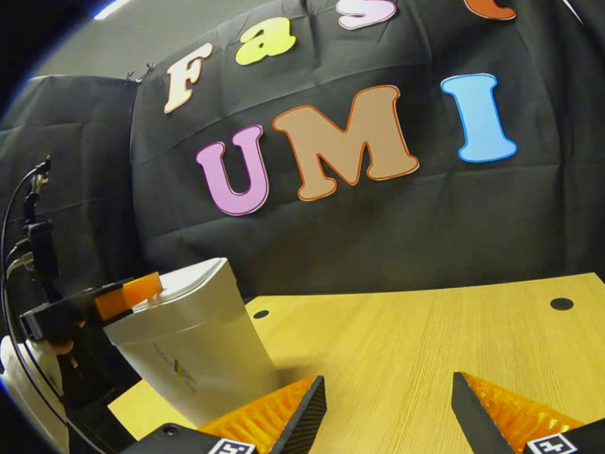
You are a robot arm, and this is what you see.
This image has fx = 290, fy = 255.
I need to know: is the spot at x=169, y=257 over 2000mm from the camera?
no
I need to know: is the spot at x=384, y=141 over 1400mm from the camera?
no
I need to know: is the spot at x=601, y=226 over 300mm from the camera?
yes
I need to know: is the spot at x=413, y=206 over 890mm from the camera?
no
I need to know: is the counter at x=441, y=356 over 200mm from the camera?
yes
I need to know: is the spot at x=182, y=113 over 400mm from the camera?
yes
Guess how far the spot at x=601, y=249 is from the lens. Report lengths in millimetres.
The depth at the spot at x=601, y=249 is 458mm.
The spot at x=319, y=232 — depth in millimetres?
The depth at the spot at x=319, y=232 is 844mm.
